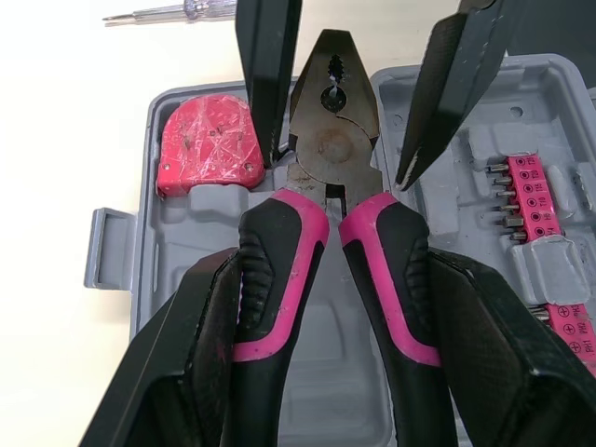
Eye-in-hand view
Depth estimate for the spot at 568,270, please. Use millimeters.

164 millimeters.

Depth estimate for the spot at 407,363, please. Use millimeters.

72 millimeters.

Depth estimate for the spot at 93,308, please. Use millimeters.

196 millimeters.

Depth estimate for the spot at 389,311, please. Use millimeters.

78 millimeters.

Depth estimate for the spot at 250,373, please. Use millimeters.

76 millimeters.

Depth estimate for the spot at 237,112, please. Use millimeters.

205 millimeters.

